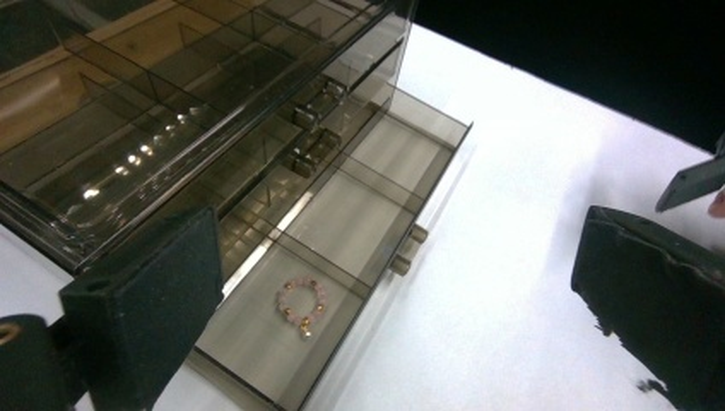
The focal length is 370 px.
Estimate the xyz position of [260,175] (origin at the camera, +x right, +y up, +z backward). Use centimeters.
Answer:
(-4.6, 1.4, -16.6)

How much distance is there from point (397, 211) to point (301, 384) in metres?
0.12

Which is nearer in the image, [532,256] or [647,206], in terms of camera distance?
[532,256]

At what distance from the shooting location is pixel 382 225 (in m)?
0.24

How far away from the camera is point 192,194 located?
12.9 centimetres

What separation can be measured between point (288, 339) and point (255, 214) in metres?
0.07

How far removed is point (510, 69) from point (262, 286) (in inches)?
12.43

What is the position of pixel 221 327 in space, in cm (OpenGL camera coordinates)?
(-7.4, -6.3, -19.2)

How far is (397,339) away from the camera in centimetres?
20.5

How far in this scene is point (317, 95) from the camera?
0.576ft

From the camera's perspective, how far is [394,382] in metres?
0.19

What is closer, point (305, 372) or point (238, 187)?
point (238, 187)

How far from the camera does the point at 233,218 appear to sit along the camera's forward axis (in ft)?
0.54

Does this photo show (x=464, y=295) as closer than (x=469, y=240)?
Yes

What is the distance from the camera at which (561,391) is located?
0.20 m

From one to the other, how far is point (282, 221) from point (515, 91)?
10.08 inches

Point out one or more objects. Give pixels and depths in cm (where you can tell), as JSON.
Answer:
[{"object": "bracelet", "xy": [301, 309]}, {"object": "pulled-out drawer", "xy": [389, 201], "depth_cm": 25.5}]

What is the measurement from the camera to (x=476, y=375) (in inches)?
7.90
